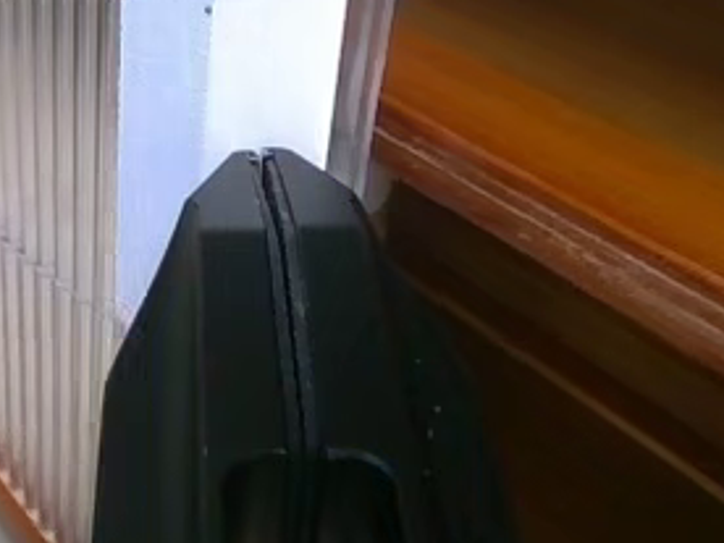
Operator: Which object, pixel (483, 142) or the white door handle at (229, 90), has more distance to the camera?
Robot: pixel (483, 142)
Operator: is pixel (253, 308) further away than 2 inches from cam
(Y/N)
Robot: Y
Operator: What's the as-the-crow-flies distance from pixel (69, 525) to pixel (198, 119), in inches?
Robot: 5.3
